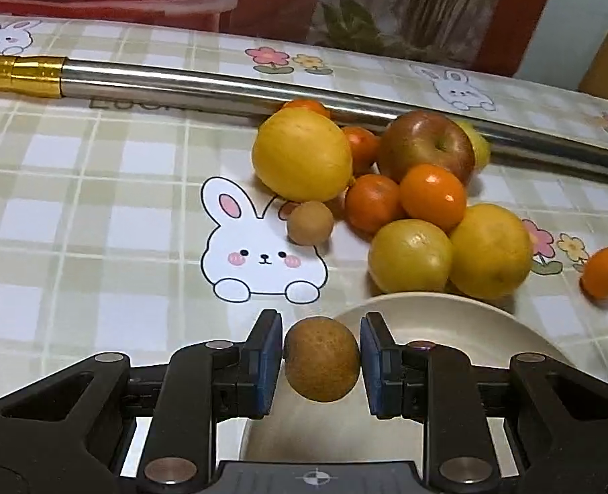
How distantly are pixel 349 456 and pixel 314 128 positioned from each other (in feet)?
0.596

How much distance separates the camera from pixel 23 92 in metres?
0.319

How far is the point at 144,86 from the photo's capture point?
13.10 inches

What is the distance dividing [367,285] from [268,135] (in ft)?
0.343

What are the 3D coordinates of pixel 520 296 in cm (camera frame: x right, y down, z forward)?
(14.3, 3.5, 31.1)

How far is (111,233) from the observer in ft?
0.876

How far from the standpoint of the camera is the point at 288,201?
1.045 ft

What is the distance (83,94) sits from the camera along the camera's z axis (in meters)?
0.329

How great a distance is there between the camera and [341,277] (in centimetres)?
28.8

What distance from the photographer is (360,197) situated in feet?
0.992

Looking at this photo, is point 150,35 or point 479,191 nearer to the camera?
point 479,191

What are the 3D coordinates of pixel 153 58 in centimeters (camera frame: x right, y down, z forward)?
(-13.0, -15.9, 39.5)

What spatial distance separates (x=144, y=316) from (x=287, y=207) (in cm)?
11.8

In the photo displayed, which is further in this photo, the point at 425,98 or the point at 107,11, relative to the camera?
the point at 107,11

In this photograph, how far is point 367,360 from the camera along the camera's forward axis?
13.9cm

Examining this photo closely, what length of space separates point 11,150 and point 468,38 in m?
0.686

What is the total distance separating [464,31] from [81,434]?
793 millimetres

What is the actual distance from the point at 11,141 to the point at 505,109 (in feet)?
1.526

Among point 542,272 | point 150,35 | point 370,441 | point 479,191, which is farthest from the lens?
point 150,35

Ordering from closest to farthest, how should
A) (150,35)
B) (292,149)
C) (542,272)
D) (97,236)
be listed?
(97,236)
(292,149)
(542,272)
(150,35)

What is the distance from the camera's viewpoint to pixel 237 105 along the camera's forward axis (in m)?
0.353

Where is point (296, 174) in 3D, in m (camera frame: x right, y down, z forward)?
(-0.005, -0.042, 0.291)

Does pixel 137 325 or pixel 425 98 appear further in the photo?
pixel 425 98
